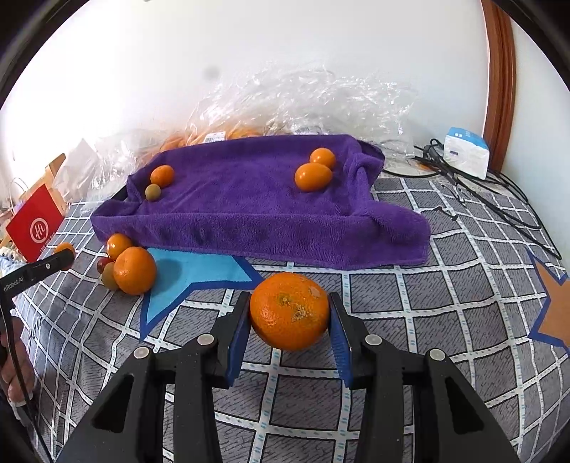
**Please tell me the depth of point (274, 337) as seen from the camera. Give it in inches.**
3.5

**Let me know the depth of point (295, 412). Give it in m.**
0.092

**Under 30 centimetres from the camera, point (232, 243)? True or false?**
True.

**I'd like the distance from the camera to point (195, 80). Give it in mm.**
374

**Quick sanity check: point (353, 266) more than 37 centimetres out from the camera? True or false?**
False.

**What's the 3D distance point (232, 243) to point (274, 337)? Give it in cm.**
10.2

